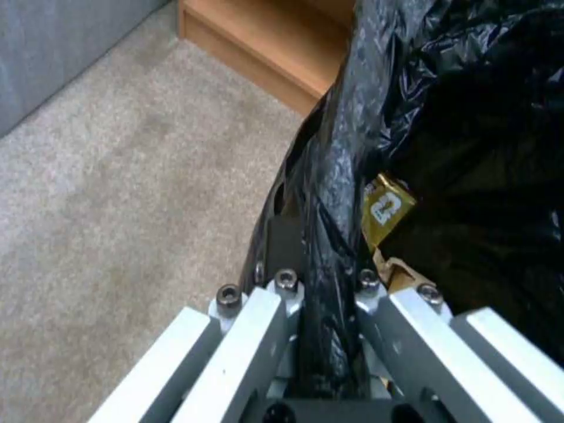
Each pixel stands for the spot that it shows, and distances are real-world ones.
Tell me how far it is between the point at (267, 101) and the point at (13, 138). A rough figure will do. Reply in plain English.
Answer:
I'd say 45 centimetres.
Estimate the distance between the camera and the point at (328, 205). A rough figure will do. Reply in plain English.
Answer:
10 centimetres from the camera.
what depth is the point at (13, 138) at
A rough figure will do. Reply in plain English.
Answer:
Depth: 44 centimetres.
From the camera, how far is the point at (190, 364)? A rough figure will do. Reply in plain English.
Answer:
Approximately 7 centimetres.
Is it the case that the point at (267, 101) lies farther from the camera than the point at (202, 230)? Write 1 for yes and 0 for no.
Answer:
1
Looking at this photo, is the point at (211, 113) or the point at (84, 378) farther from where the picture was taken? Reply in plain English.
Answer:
Probably the point at (211, 113).
